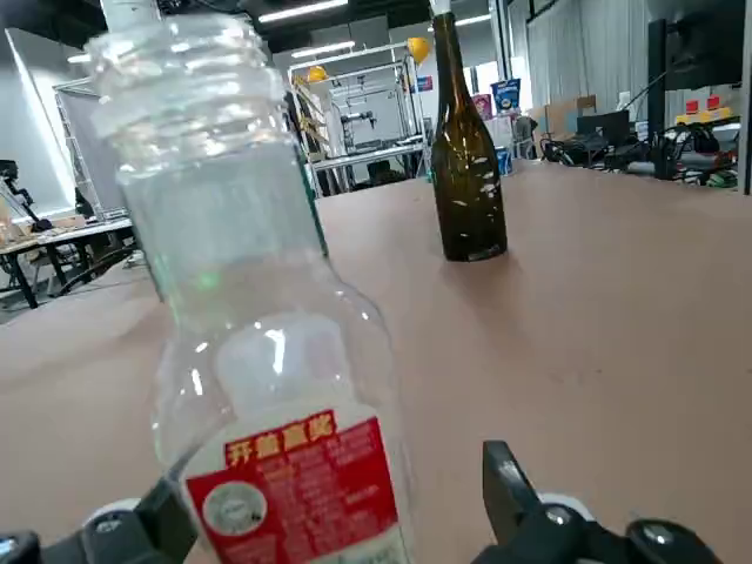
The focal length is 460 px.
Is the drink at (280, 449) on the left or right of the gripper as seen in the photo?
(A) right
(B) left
B
